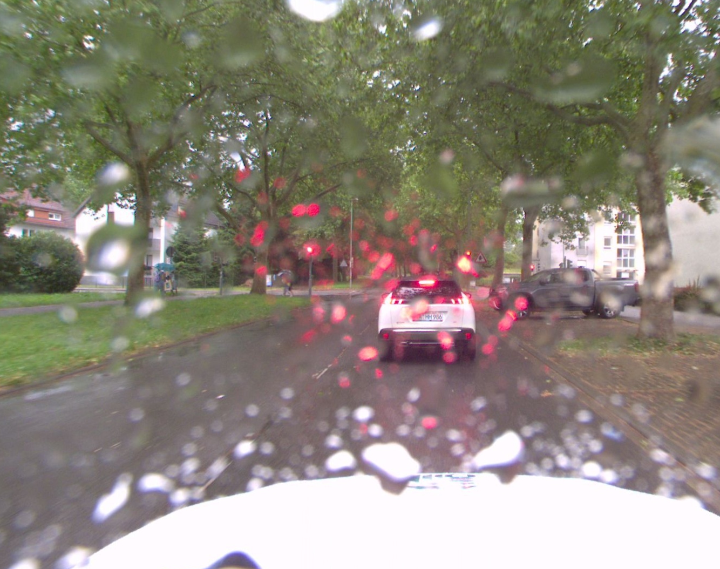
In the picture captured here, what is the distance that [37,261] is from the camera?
3439 centimetres

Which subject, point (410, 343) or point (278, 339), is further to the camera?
point (278, 339)

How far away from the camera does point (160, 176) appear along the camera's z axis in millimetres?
23450

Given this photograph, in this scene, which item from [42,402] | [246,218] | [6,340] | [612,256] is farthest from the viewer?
[246,218]

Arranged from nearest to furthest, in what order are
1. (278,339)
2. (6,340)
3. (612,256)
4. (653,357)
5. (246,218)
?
1. (653,357)
2. (6,340)
3. (278,339)
4. (612,256)
5. (246,218)

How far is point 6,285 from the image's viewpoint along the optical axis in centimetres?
3410

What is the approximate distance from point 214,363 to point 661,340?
27.5 feet

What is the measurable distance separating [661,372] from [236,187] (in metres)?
29.8

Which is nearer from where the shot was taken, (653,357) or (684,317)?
(653,357)

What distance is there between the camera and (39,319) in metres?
15.3

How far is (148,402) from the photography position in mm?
6754

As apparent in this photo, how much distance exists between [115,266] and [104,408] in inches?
2179

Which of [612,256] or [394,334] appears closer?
[394,334]

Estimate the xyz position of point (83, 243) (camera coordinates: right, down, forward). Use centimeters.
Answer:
(-2805, -427, 5856)

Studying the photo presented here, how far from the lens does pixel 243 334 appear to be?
1438 centimetres

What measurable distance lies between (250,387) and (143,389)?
4.88ft

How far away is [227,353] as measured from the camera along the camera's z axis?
11.1 metres

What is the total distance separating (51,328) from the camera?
1323cm

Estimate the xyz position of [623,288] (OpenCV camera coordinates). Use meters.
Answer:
(9.35, 0.13, 17.41)

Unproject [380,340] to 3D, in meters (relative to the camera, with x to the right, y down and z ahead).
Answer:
(0.42, 0.96, 9.08)

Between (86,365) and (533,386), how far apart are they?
722 cm

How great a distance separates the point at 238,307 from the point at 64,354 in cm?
1129

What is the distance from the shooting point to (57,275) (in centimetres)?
3487
